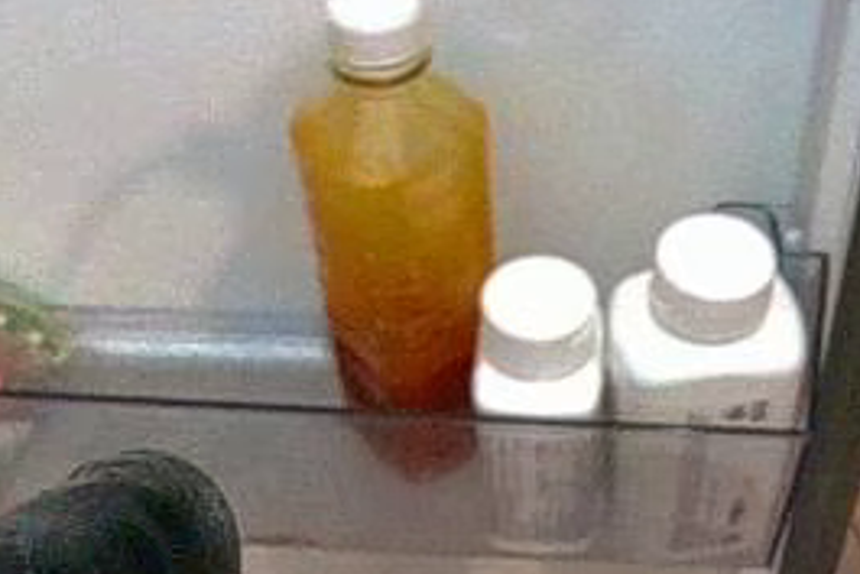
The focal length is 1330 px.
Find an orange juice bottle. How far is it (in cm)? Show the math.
Location: (387, 144)
Edge pixels: (308, 198), (486, 191)
Span in the image = √((486 − 308)² + (198 − 191)²) = 178 px
Physical span ≈ 6.0 cm
Distance = focal length × physical span ÷ span in the image = 1330 × 6.0 ÷ 178 = 44.8 cm
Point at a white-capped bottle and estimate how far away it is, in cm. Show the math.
Location: (540, 306)
Edge pixels: (472, 405), (602, 405)
Span in the image = 602 − 472 = 130 px
Physical span ≈ 4.7 cm
Distance = focal length × physical span ÷ span in the image = 1330 × 4.7 ÷ 130 = 48.1 cm
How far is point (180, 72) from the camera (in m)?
0.490
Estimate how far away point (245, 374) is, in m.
0.561
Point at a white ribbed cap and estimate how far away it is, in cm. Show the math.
Location: (381, 40)
Edge pixels: (328, 34), (428, 23)
Span in the image = √((428 − 328)² + (34 − 23)²) = 101 px
Physical span ≈ 3.1 cm
Distance = focal length × physical span ÷ span in the image = 1330 × 3.1 ÷ 101 = 40.8 cm
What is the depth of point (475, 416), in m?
0.469
